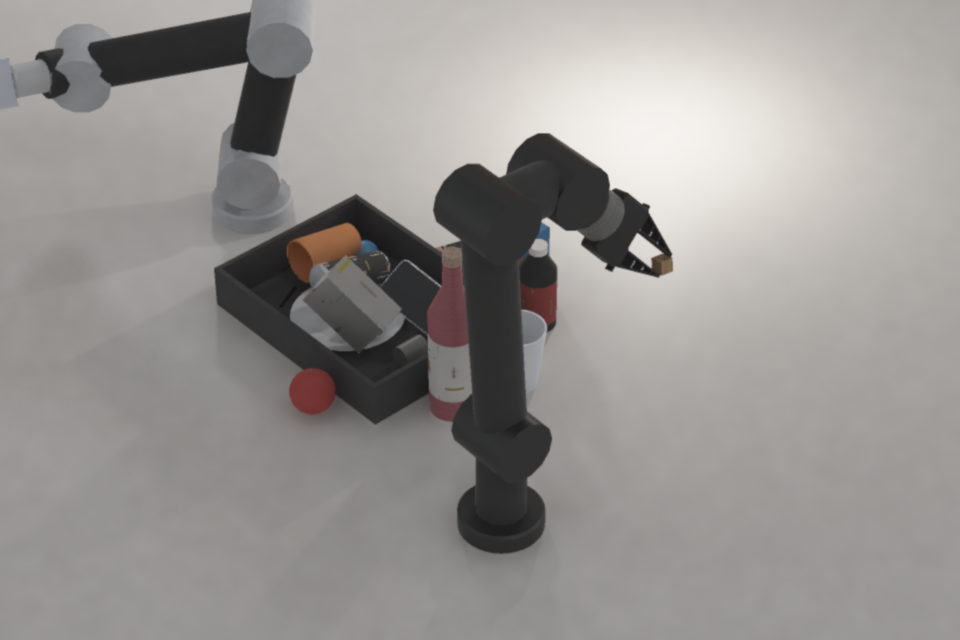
how far away is the cup at column 322, row 248 from the camera in this shot
Tell me briefly. About 409 centimetres.
Let me know whether the bottle at column 448, row 341 is farther from the camera than 300 centimetres. yes
camera to the spot at pixel column 624, row 276 distance pls
Tell me briefly. 418 centimetres from the camera.
Can you tell how far the box at column 352, row 304 is from the camera? Tell me briefly. That's 394 centimetres.
The cylinder at column 410, row 350: more than 500 centimetres from the lens or not? no
Compute the norm of the vector from the box at column 352, row 304 to the spot at pixel column 624, row 276. Tell me briefly. Looks like 50 centimetres.
